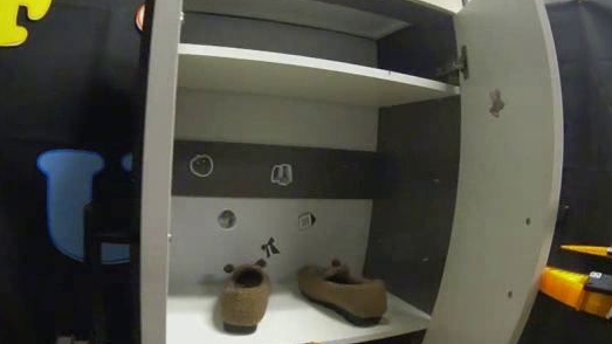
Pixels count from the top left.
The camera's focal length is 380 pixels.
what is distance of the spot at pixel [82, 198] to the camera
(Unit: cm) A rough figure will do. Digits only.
79

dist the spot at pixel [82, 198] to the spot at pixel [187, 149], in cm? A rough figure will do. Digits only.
35

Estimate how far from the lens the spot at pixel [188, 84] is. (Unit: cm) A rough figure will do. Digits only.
67

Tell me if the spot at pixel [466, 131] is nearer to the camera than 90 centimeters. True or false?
True.

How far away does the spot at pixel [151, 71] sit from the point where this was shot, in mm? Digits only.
174

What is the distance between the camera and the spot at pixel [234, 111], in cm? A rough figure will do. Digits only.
74

